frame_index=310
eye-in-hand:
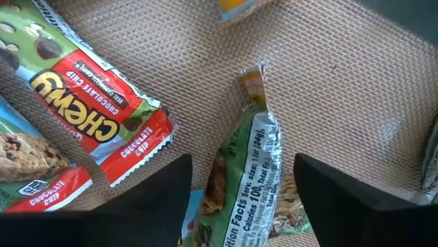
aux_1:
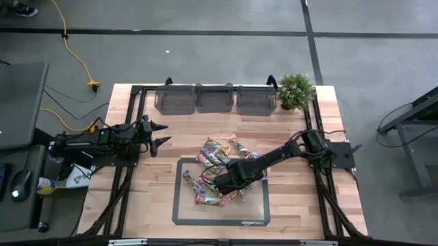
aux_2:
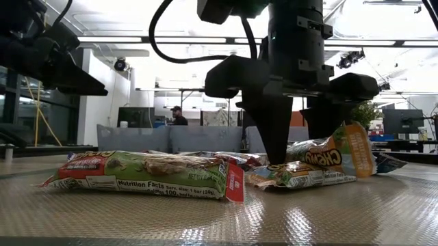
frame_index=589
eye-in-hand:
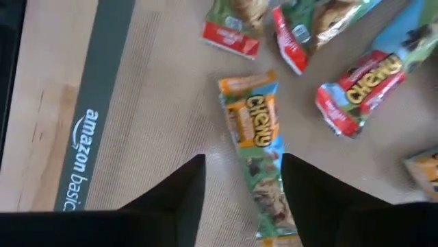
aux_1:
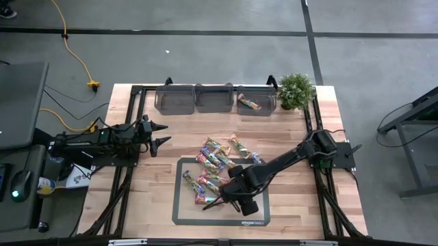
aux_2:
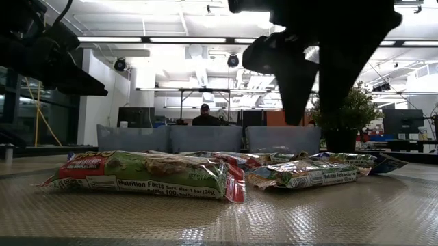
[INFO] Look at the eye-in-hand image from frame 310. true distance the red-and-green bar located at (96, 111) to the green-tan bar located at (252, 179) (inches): 3
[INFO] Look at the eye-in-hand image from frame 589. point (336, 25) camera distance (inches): 5
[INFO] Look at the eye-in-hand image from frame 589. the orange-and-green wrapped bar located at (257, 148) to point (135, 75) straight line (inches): 4
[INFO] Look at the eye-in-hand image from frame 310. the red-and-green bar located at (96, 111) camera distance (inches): 4
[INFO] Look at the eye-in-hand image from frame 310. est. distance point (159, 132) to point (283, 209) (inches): 3
